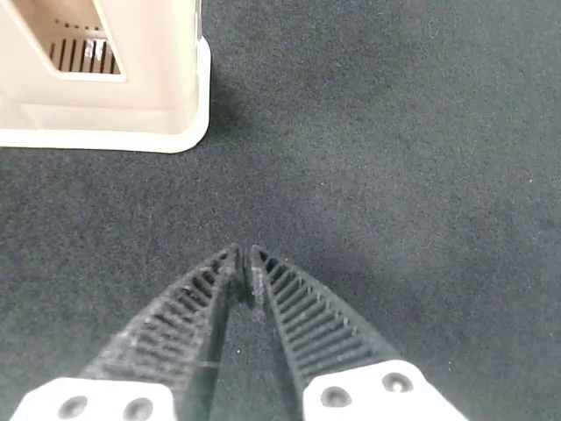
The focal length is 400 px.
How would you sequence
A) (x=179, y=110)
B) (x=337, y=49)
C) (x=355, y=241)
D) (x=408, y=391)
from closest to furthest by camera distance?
(x=408, y=391), (x=179, y=110), (x=355, y=241), (x=337, y=49)

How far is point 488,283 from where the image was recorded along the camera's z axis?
0.18 meters

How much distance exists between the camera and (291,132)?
0.633ft

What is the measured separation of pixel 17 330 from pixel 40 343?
11 mm

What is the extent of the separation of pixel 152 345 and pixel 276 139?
0.399 ft

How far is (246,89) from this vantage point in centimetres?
19.6

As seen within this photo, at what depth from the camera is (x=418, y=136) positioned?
202 mm

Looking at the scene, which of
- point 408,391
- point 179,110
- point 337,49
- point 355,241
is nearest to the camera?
point 408,391

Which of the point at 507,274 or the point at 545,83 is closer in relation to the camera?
the point at 507,274

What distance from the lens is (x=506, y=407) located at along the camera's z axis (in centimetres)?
17.0

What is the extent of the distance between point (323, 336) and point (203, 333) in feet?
0.09

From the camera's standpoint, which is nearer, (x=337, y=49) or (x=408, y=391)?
(x=408, y=391)

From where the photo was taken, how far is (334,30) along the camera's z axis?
21.4 cm

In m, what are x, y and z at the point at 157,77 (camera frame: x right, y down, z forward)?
(-0.040, -0.043, 0.135)

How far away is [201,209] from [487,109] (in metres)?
0.16

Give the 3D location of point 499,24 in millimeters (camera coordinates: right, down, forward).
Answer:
(130, -104, 231)

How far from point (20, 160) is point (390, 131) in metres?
0.17

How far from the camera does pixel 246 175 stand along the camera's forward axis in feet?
0.60

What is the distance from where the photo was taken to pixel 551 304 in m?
0.19

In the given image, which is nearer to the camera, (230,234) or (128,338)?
(128,338)

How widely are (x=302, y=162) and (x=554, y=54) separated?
0.17 meters

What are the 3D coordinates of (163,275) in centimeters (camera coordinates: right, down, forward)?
(-4.7, 3.0, 16.6)

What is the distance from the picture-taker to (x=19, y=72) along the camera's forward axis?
0.12m
